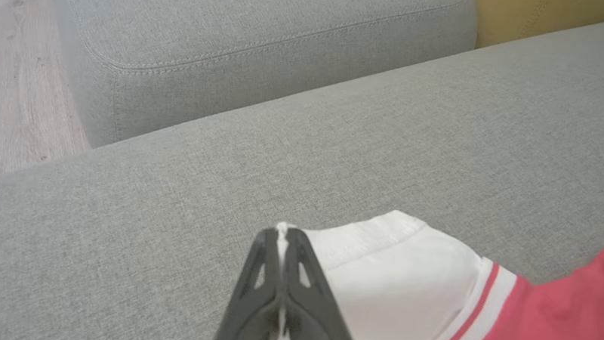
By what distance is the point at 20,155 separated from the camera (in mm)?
708

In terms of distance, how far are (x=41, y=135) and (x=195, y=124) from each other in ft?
2.074

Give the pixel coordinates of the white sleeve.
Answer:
(402, 283)

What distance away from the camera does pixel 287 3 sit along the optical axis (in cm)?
45.3

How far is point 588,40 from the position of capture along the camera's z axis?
1.424ft

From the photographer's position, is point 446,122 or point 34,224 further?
point 446,122

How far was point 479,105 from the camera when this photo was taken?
1.048 ft

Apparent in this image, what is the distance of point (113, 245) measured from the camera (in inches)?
8.24

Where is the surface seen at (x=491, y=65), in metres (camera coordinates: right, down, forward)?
(0.185, -0.102, 0.380)

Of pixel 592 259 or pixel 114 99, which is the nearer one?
pixel 592 259

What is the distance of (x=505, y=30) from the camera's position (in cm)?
60.5

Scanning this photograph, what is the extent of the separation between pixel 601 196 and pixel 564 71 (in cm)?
16.7

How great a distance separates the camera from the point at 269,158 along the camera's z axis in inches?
10.48

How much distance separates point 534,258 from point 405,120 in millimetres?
135

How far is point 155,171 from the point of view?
0.256 metres

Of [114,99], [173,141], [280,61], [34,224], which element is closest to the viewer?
[34,224]

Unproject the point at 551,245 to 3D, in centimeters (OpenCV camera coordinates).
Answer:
(15.0, 4.6, 22.4)

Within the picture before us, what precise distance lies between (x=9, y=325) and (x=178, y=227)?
0.332 feet
